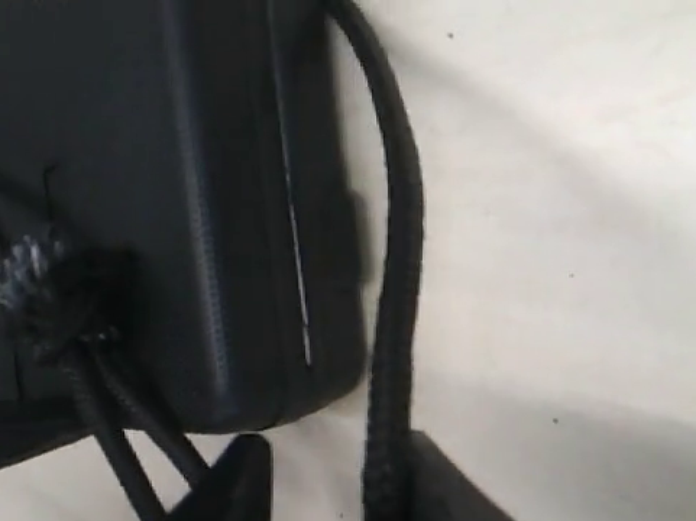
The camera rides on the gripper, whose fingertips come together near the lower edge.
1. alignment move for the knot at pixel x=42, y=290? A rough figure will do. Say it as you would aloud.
seven centimetres left, then two centimetres up
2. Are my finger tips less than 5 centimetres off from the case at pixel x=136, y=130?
no
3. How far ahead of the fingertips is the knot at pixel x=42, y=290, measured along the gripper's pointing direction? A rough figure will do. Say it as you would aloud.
eight centimetres
